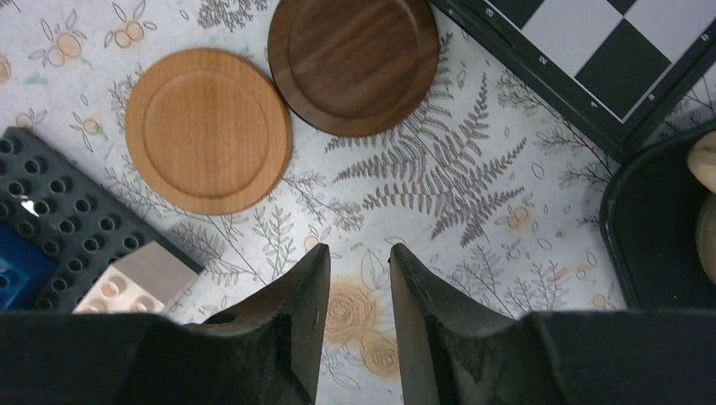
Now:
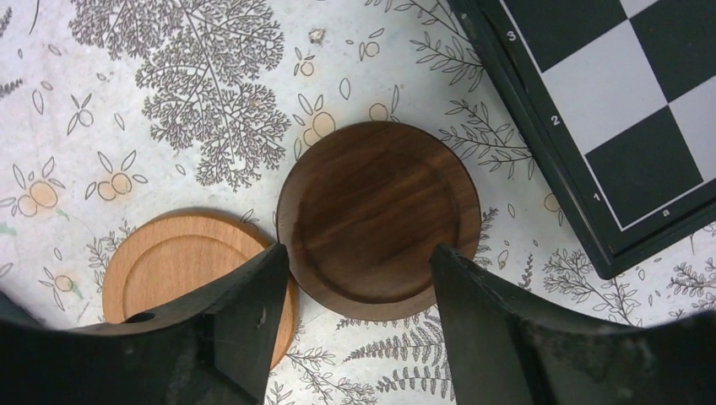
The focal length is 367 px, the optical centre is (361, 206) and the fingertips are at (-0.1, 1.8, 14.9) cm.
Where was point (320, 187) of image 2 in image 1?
[302, 18]
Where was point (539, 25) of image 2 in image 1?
out of view
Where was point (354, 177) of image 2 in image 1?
[329, 7]
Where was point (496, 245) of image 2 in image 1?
[454, 66]
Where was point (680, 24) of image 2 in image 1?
out of view
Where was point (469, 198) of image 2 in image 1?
[426, 19]
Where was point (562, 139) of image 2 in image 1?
out of view
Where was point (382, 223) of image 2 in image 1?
[356, 46]
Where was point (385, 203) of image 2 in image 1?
[357, 29]
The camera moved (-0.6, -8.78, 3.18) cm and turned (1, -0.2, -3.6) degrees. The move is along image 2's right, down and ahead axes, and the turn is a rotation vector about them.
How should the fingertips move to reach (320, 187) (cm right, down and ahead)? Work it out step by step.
Same point in image 1: (302, 18)
Lens distortion: small
Corrected for the turn = (302, 18) rotated by (-1, 0.2, 3.6) degrees = (315, 23)
Parallax in y = 23 − 187 = -164 px
Pixels from centre = 23 − 206 = -183 px
Depth = (focal length × move down − pixels from centre × move ahead) / parallax = (367 × (-8.78) − (-183) × 3.18) / (-164) = (-3222.26 − (-581.94)) / (-164) = -2640.32 / (-164) = 16.1 cm
Right of the camera = (x − centre x) × depth / focal length = (320 − 361) × 16.1 / 367 = -1.8 cm
Down from the camera = (y − centre y) × depth / focal length = (187 − 206) × 16.1 / 367 = -0.8 cm
Offset = (right, down, depth) − fingertips = (-1.8, -0.8, 16.1) − (-0.1, 1.8, 14.9) = (-1.7, -2.6, 1.2) cm
Between the fingers? no
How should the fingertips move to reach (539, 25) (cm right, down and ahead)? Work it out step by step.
Same point in image 1: out of view, so can't triangulate
Depth by eye ≈ 13.1 cm
Right of the camera = (x − centre x) × depth / focal length = (539 − 361) × 13.1 / 367 = 6.4 cm
Down from the camera = (y − centre y) × depth / focal length = (25 − 206) × 13.1 / 367 = -6.5 cm
Offset = (right, down, depth) − fingertips = (6.4, -6.5, 13.1) − (-0.1, 1.8, 14.9) = (6.5, -8.3, -1.8) cm
Between the fingers? no
